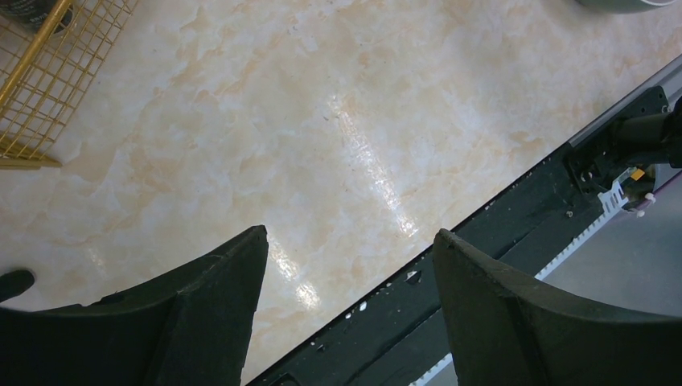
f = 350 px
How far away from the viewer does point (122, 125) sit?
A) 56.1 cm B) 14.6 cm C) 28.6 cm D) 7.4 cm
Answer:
C
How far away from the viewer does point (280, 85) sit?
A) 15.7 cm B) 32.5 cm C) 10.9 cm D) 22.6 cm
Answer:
B
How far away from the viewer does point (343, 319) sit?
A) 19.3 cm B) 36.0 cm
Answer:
B
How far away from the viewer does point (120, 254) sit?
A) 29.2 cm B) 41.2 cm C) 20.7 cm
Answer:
A
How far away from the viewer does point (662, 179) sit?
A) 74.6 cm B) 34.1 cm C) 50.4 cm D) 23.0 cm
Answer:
C
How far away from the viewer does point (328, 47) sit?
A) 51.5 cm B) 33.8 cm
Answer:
B
